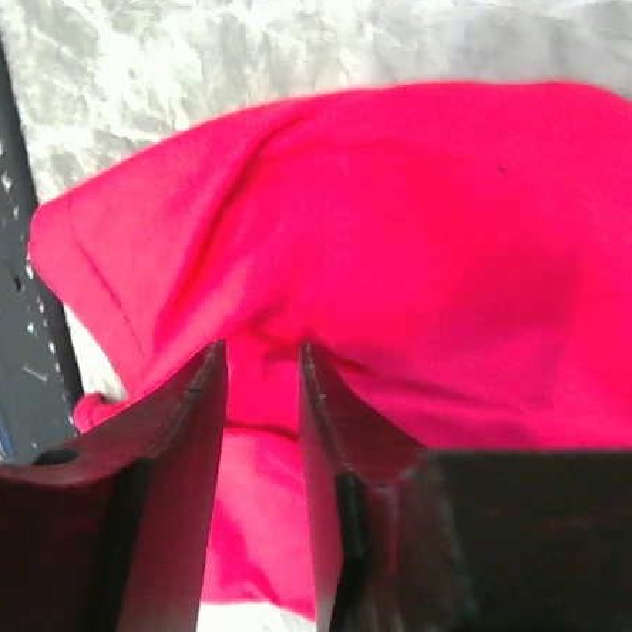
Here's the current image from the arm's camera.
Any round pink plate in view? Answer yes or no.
No.

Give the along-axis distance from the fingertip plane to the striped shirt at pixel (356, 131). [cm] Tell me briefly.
I can't spot any striped shirt.

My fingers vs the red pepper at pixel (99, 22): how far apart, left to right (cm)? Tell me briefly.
I can't tell, because I don't see any red pepper.

